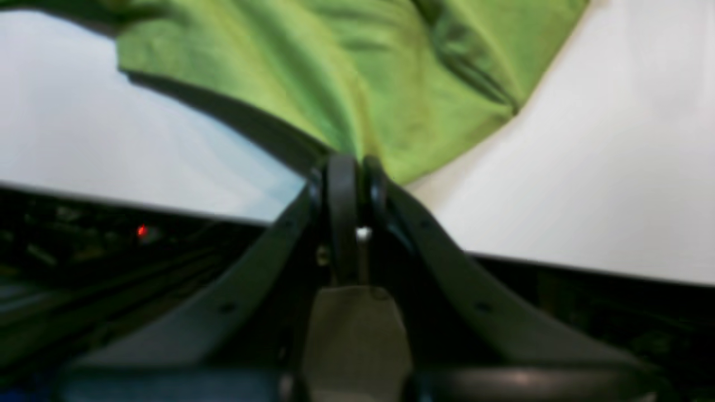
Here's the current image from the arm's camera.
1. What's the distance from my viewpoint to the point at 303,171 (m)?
0.144 m
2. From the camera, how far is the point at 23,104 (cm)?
13.2 cm
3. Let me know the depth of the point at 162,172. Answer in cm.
13.9 cm
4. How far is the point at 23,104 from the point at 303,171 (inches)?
4.9 in
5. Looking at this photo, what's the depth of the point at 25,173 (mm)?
131 mm
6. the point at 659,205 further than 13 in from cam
Nope
